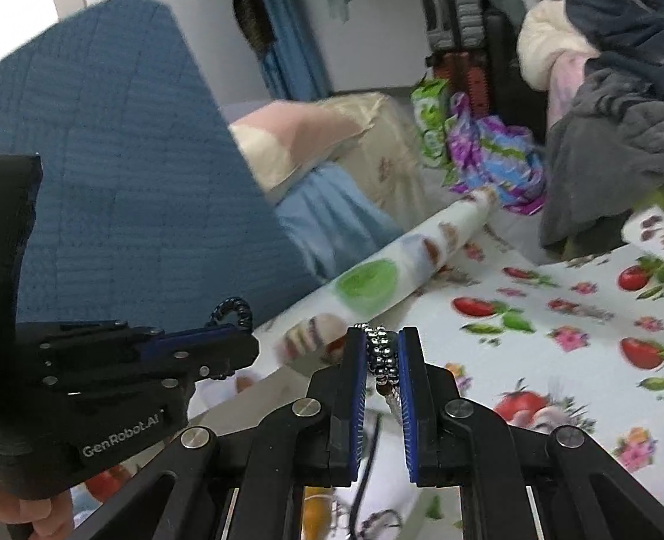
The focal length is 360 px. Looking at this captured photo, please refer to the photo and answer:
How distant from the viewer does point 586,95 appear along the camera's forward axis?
54.7cm

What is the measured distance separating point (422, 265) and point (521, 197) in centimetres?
81.0

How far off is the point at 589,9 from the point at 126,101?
3.353ft

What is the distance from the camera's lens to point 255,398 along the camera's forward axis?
1.386 ft

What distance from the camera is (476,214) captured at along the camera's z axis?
624mm

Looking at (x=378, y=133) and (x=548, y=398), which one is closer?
(x=548, y=398)

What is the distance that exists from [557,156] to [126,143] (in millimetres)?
851

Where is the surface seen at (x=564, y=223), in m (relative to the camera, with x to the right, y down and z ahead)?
(0.569, -0.110, 0.751)

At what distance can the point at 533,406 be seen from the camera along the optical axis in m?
0.331

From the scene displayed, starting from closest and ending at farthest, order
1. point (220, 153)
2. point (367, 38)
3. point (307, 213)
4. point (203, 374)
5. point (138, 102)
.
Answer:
1. point (203, 374)
2. point (138, 102)
3. point (220, 153)
4. point (307, 213)
5. point (367, 38)

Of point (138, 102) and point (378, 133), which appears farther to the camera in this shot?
point (378, 133)

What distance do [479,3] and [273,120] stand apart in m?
1.170

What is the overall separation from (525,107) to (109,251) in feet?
4.788

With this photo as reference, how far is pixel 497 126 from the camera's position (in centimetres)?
126.3

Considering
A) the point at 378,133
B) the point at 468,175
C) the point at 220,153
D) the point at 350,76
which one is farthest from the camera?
the point at 350,76

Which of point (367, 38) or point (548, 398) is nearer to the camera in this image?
point (548, 398)

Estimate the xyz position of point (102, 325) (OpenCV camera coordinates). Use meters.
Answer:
(-0.126, 0.032, 0.167)

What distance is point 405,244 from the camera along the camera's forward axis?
1.713ft

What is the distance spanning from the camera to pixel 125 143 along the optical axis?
0.314 meters

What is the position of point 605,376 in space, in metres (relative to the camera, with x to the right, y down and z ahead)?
(0.309, 0.132, 0.315)

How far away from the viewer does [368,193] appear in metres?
0.735

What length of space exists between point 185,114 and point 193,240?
145mm

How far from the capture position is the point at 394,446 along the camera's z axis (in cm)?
36.2
